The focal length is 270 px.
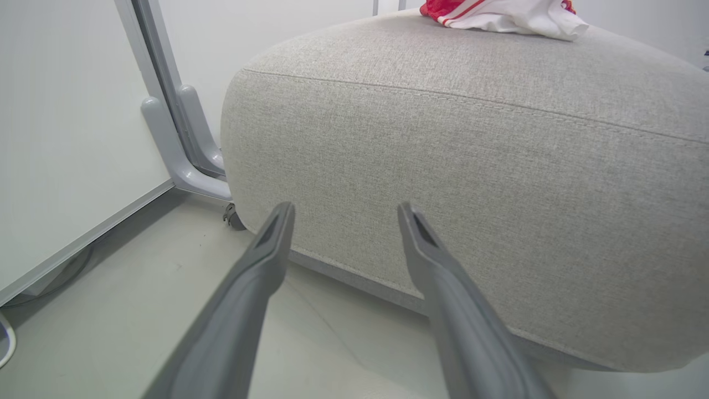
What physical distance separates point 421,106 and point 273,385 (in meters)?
0.373

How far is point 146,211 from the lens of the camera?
587 mm

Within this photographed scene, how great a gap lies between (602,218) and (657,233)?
3.6 cm

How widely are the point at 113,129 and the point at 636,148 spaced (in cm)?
64.7

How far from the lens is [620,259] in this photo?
0.191 m

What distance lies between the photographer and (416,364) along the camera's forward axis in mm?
361

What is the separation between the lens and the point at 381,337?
389mm

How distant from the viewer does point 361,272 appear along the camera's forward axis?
32.7 centimetres

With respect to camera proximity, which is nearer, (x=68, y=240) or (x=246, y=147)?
(x=246, y=147)

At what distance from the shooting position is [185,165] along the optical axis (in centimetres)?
56.4

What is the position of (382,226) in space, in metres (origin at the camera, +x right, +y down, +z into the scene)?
(0.028, 0.036, 0.270)

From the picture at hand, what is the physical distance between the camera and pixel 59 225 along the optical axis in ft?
1.276

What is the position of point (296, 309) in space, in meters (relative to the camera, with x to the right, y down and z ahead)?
(-0.092, 0.185, 0.418)

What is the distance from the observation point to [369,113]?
232mm

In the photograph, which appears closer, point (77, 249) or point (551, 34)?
point (551, 34)

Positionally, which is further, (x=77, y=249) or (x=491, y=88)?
(x=77, y=249)

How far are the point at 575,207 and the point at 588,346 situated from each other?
156mm

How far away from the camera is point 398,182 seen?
0.779ft

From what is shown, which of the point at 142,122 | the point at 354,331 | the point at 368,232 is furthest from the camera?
the point at 142,122

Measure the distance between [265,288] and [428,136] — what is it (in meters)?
0.178

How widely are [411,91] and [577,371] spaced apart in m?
0.429

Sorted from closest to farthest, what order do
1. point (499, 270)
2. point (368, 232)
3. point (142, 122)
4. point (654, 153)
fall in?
1. point (654, 153)
2. point (499, 270)
3. point (368, 232)
4. point (142, 122)

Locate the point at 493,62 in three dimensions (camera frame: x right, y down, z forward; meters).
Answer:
(0.116, -0.108, 0.224)
